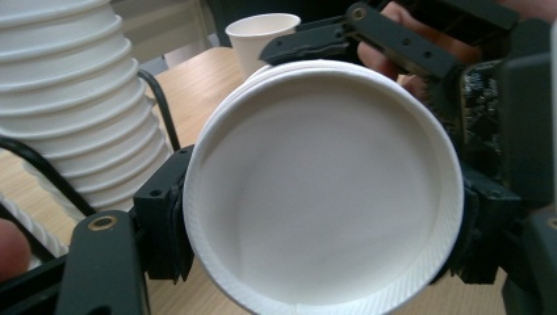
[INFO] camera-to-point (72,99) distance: 14.8 centimetres
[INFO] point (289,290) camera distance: 8.1 centimetres
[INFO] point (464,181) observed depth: 7.9 centimetres
